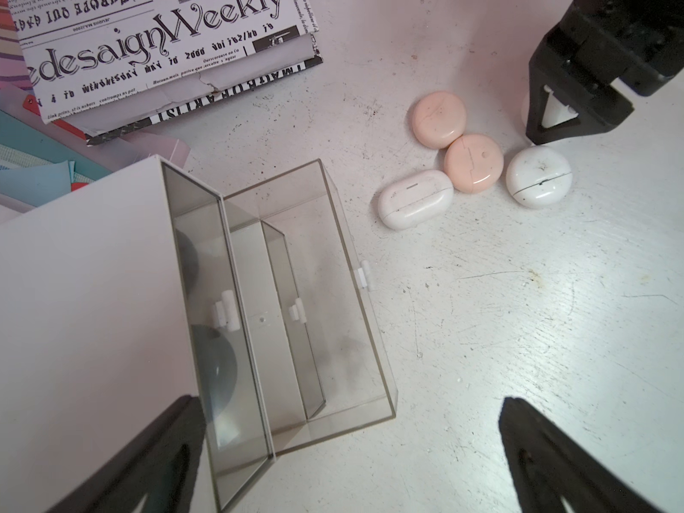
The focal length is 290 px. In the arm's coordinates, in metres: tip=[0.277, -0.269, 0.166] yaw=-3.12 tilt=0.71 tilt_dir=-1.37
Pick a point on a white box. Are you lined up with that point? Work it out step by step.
White box: pixel (63, 311)
Where the gripper would land if lowered vertically: (393, 357)
Error right in the picture ≈ -0.147 m
Error up in the picture ≈ 0.033 m
Picture right, in the arm's axes = (cos(yaw), sin(yaw)) = (cos(-3.12), sin(-3.12)) = (-1.000, -0.022)
Picture up, in the arm's axes = (-sin(yaw), cos(yaw)) = (0.022, -1.000)
Move = error right × picture right + error up × picture up = -0.147 × (-1.000, -0.022) + 0.033 × (0.022, -1.000) = (0.148, -0.030) m
Goal = tip + move = (0.277, -0.269) + (0.148, -0.030) = (0.425, -0.299) m
Length of the move = √(0.148² + (-0.030)²) = 0.151 m
Lined up (within 0.02 m)? 0.151 ≥ 0.02, so no
